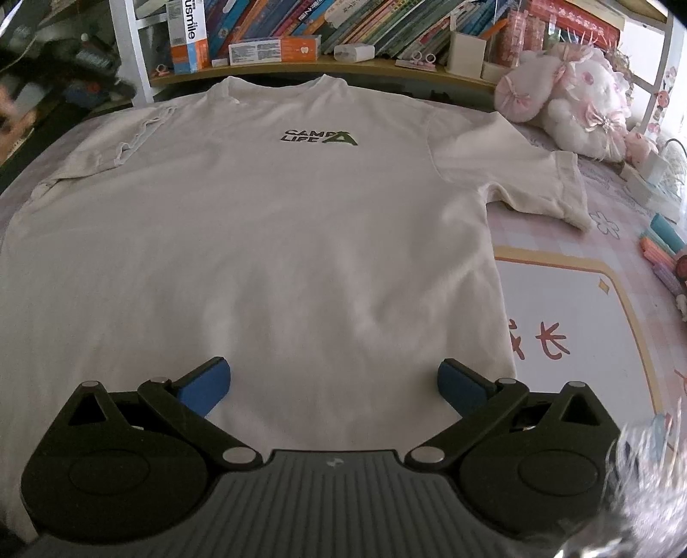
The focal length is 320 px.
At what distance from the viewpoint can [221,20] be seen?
0.39 metres

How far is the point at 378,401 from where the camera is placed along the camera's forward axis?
0.457ft

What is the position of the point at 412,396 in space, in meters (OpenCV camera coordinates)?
(0.037, 0.051, 0.140)

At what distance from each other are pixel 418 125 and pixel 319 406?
320 millimetres

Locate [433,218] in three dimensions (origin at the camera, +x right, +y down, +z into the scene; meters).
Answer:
(0.069, -0.047, 0.210)

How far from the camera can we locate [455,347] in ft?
0.50

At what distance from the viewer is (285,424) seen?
133 mm

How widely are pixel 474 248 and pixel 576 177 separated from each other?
0.22 meters

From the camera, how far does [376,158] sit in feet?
0.89

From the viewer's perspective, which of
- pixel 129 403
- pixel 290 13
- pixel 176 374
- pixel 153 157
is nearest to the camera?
pixel 129 403

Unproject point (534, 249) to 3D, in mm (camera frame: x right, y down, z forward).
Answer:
(153, -28, 208)

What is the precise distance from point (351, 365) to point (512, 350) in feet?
0.28

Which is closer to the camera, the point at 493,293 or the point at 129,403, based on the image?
the point at 129,403

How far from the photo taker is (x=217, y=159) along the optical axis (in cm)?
27.6

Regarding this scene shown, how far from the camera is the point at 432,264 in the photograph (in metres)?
0.18

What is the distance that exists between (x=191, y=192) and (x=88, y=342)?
147 millimetres

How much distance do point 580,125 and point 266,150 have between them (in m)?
0.40

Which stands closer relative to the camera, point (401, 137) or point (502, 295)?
point (502, 295)

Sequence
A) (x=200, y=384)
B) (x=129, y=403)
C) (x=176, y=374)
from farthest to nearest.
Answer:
(x=176, y=374)
(x=200, y=384)
(x=129, y=403)

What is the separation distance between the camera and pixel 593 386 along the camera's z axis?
0.14m

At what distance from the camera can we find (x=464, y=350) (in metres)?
0.15

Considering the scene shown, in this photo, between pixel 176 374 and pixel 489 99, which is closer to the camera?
pixel 176 374

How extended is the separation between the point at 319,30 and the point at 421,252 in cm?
46.8
